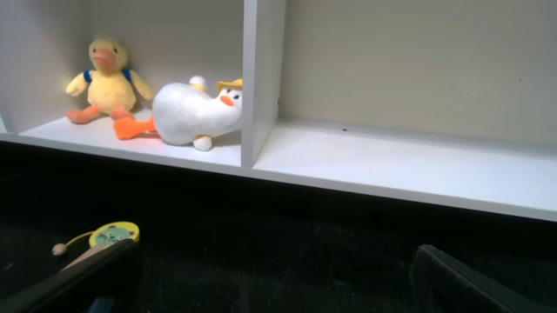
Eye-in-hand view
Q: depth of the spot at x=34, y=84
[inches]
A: 15.0 in
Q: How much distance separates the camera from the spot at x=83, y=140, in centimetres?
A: 35.9 cm
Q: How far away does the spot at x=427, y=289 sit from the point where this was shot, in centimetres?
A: 8.7 cm
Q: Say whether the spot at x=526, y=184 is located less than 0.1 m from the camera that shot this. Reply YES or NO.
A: NO
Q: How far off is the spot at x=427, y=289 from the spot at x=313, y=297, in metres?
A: 0.217 m
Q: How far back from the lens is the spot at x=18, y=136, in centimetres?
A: 36.3 cm
